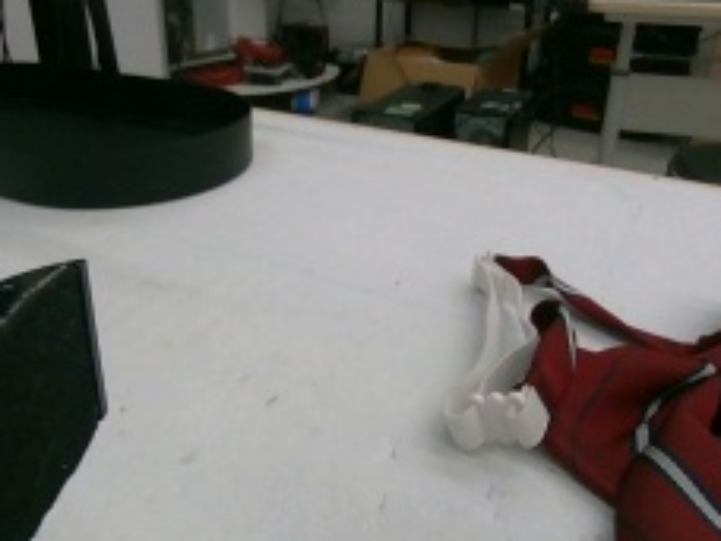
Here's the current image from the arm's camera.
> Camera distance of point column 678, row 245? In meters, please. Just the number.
0.316
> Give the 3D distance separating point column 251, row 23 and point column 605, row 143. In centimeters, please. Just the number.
185.7
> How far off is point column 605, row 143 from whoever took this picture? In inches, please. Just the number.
70.4
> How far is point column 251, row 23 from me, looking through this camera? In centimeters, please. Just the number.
304.5
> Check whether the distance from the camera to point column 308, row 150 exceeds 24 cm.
Yep.
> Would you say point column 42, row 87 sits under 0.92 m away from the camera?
Yep.
